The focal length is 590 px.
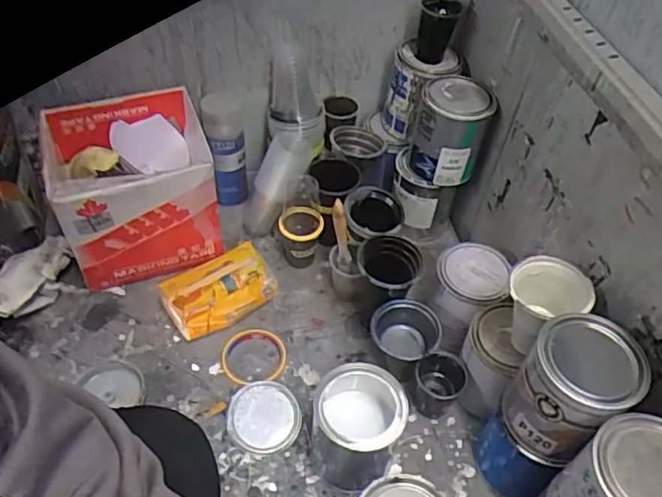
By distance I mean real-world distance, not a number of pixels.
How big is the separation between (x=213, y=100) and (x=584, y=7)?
1.960ft

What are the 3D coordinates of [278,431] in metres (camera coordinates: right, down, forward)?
(-0.072, 0.249, 0.797)

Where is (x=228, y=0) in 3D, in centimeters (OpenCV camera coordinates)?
(-15.4, -37.2, 87.9)

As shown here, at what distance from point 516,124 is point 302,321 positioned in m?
0.433

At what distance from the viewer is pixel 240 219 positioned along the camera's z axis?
41.85 inches

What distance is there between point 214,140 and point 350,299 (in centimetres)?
35.2

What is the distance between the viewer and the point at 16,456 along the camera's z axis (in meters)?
0.294

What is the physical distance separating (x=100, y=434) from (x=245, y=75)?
0.740m

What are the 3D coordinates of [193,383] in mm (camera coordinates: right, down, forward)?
(-199, 194, 845)

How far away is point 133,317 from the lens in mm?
912

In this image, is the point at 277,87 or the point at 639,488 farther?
the point at 277,87

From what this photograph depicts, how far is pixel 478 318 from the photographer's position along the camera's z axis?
30.91 inches

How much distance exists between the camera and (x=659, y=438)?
1.756 ft

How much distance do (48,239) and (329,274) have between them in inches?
17.88

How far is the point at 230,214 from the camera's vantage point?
1076mm

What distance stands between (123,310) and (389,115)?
543mm

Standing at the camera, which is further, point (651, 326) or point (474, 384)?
point (474, 384)

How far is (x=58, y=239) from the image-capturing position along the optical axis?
922 mm

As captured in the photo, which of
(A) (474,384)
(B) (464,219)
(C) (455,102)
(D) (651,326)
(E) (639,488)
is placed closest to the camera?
(E) (639,488)

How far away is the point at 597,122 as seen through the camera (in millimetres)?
653

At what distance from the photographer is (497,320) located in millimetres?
772

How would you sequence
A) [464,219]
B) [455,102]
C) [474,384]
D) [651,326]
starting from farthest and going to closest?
[464,219]
[455,102]
[474,384]
[651,326]

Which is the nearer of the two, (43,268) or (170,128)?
(43,268)
